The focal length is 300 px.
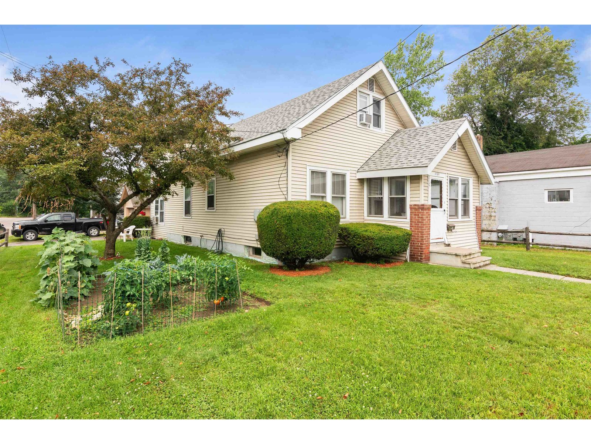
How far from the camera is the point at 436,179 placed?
9992 mm

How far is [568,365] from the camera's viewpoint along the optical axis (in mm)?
3232

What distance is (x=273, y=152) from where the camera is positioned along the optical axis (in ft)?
30.7

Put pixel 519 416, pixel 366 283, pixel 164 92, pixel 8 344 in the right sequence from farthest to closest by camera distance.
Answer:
pixel 164 92 → pixel 366 283 → pixel 8 344 → pixel 519 416

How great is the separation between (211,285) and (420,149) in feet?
26.0

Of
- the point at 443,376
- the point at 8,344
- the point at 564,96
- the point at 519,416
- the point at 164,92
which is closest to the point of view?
the point at 519,416

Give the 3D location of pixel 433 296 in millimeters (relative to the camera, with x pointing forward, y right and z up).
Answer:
(5789, 2653, -1428)

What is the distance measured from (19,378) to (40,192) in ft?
25.5

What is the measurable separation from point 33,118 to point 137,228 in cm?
950

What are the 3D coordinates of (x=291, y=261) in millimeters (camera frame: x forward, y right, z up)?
(8125, -95, -1065)

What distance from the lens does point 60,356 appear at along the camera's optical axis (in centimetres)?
343

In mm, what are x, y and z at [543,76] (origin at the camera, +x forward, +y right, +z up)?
(27891, 23009, 13537)

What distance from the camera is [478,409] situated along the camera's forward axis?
2.50 metres

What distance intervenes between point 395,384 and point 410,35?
594 centimetres

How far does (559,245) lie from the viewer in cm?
1309

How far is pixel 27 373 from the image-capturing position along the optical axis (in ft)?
10.2

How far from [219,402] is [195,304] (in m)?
2.89

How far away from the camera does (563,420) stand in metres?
2.40

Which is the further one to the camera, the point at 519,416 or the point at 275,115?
the point at 275,115

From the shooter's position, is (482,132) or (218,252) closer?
(218,252)

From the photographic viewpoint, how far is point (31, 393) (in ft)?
9.00

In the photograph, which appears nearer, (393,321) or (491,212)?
(393,321)

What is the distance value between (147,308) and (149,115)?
22.5 feet
